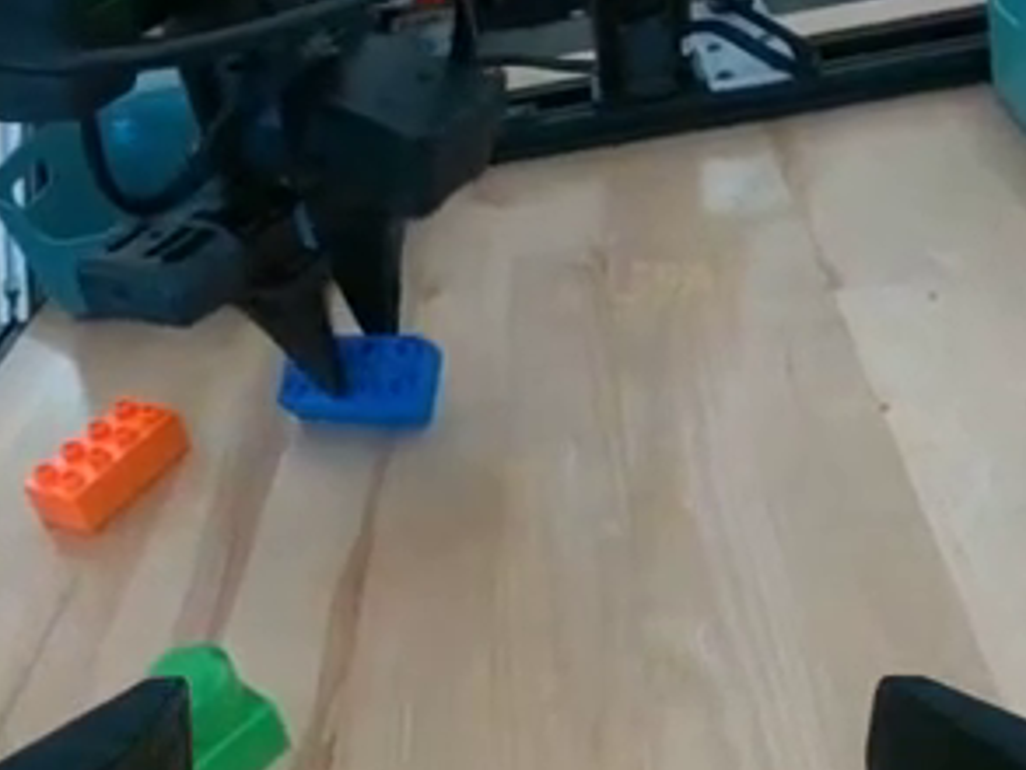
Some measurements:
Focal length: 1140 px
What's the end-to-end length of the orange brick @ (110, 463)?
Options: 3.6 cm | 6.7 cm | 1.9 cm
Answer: 6.7 cm
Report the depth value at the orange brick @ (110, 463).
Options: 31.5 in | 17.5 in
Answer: 17.5 in
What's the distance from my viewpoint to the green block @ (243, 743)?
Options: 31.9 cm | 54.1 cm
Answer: 31.9 cm
